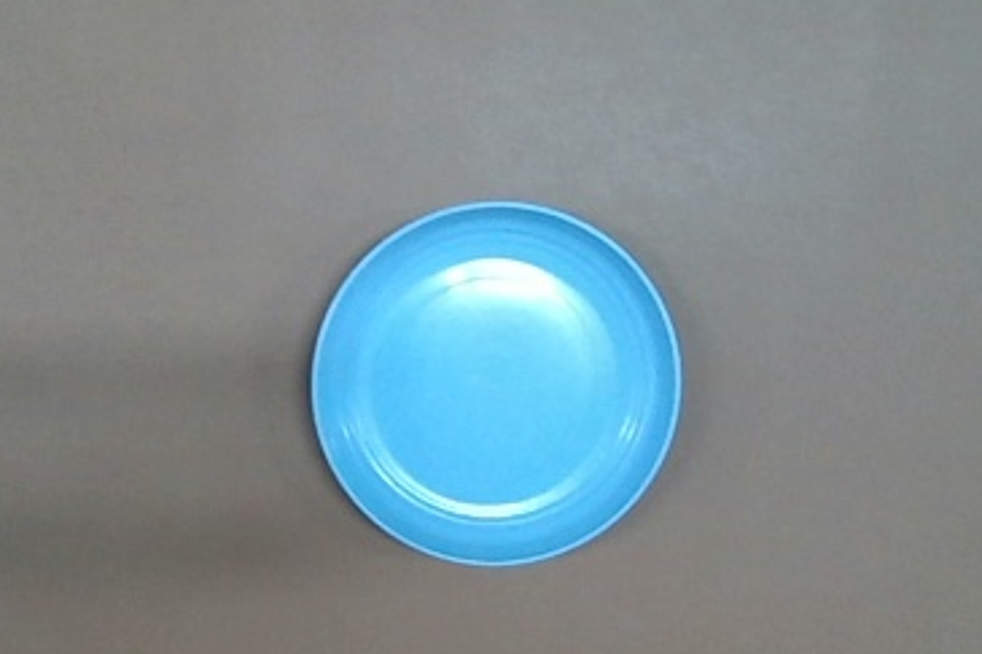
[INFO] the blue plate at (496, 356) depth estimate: 571 millimetres
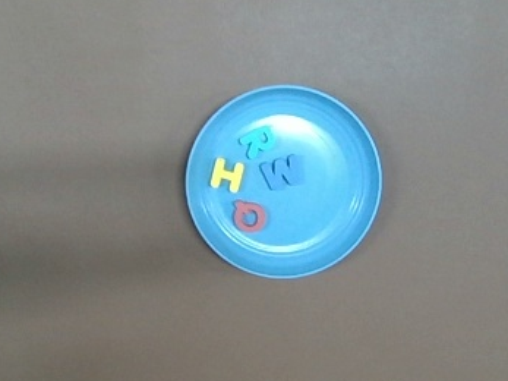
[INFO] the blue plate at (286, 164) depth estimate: 583 millimetres
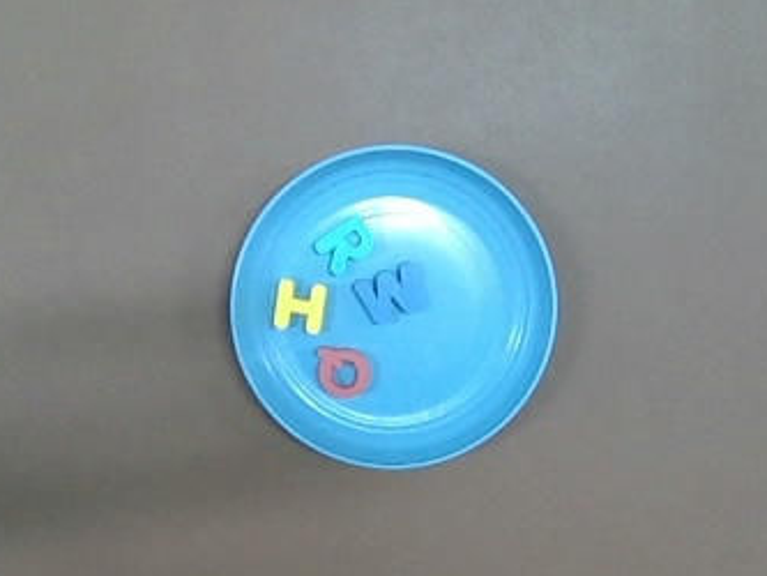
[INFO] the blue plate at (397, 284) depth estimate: 549 millimetres
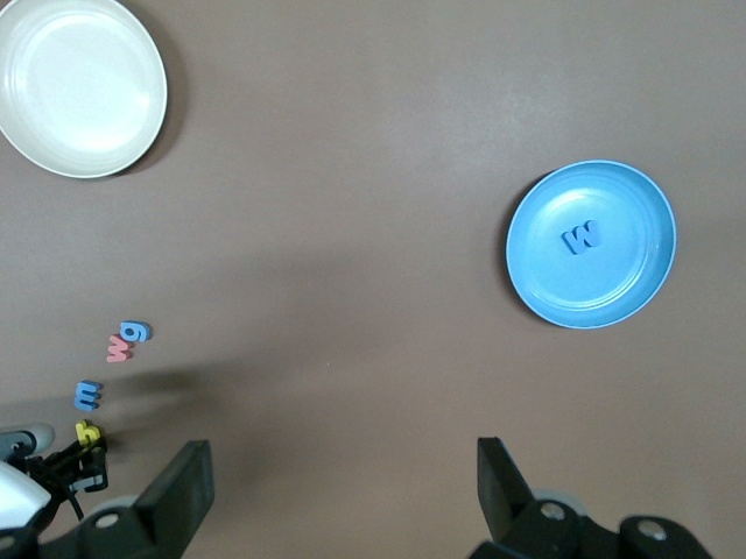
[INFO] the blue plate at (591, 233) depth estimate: 530 millimetres
